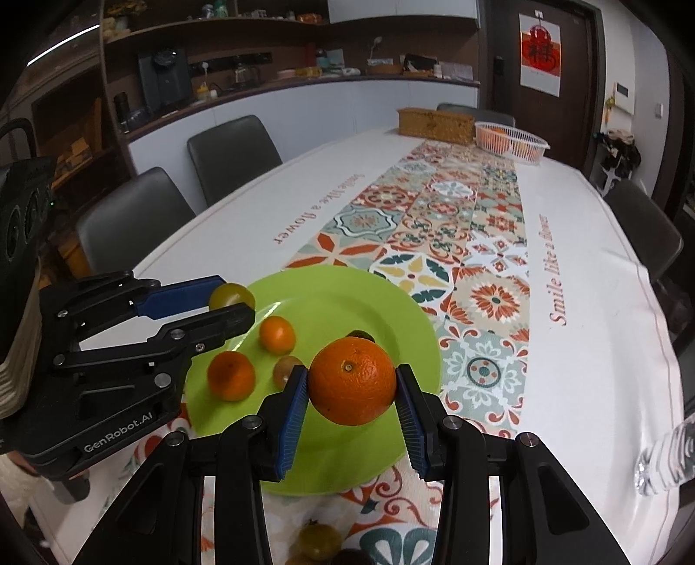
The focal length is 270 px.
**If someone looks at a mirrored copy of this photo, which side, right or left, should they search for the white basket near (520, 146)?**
Left

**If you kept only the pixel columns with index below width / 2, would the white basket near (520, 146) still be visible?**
No

